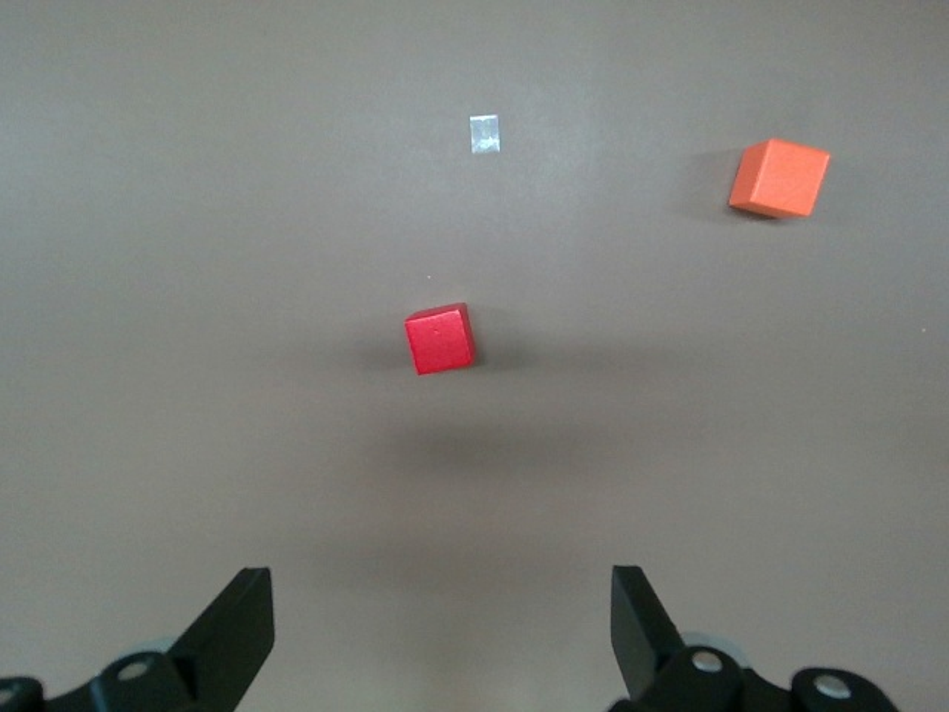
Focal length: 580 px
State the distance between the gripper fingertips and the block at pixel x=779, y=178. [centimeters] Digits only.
42.8
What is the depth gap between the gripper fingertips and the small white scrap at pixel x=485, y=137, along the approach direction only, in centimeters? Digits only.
34.6
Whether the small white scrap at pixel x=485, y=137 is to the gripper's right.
Yes.
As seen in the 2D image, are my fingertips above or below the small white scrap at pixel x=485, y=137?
Below.
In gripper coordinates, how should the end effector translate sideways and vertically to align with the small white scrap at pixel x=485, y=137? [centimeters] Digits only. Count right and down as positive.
(1.5, -22.5)
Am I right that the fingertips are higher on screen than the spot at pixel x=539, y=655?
Yes.
